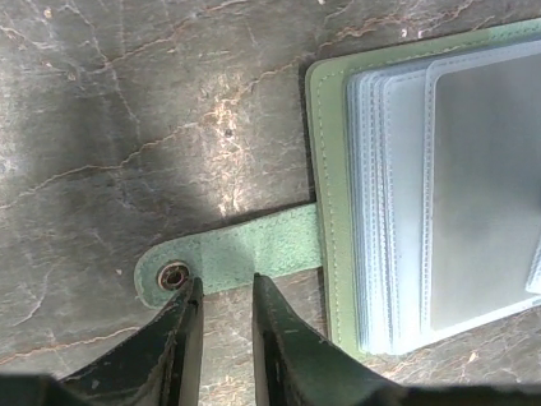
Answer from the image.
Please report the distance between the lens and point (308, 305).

The depth is 16.6 cm.

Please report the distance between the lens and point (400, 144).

The depth is 14.6 cm.

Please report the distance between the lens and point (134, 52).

The depth is 12.3 cm.

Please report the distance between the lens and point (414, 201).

The depth is 15.4 cm.

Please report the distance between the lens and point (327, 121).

The depth is 14.4 cm.

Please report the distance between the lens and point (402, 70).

The depth is 14.2 cm.

